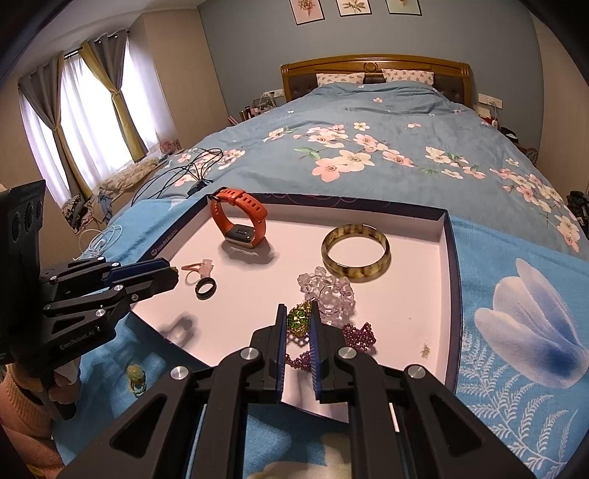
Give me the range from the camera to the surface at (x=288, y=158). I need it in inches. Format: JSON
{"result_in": 19.8}
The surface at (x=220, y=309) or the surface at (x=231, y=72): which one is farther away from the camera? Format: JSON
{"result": "surface at (x=231, y=72)"}
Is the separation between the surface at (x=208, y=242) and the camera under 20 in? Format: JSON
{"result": true}
